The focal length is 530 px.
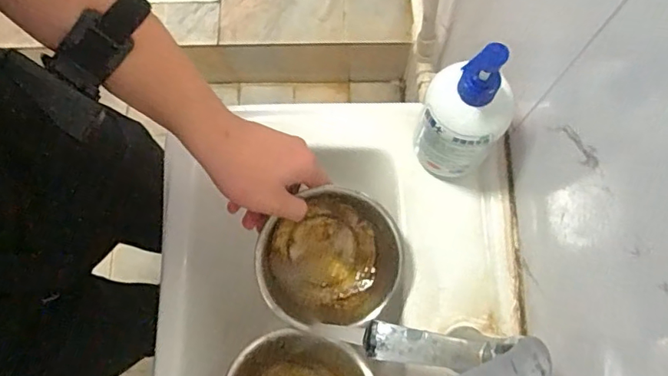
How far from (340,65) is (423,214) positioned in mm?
786

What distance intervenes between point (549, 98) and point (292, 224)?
0.277 metres

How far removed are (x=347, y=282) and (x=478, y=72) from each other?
24.9cm

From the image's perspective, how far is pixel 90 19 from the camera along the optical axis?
0.348 meters

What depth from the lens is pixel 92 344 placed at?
2.645 ft

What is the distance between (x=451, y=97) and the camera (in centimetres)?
44.3

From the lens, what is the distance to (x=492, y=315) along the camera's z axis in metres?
0.503

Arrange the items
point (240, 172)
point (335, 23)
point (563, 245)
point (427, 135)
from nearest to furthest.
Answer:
point (240, 172) < point (427, 135) < point (563, 245) < point (335, 23)

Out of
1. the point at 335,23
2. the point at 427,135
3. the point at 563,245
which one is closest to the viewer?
the point at 427,135

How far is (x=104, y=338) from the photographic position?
2.794 feet

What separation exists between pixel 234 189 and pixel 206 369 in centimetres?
23.0

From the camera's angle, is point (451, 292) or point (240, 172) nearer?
point (240, 172)

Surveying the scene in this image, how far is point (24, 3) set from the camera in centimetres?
34.3

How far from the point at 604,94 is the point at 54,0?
0.422 meters

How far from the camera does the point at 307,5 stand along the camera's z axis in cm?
124.7

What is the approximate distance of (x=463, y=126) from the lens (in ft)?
1.444

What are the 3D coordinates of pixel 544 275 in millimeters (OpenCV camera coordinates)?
(216, 89, 543)

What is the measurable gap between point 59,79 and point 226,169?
131 millimetres

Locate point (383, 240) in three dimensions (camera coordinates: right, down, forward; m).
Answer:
(0.051, 0.055, 0.549)

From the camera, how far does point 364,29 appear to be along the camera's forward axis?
125.5 centimetres

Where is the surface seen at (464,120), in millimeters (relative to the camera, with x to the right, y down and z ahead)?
(109, -56, 439)

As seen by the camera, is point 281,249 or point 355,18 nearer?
point 281,249

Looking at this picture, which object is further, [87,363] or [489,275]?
[87,363]
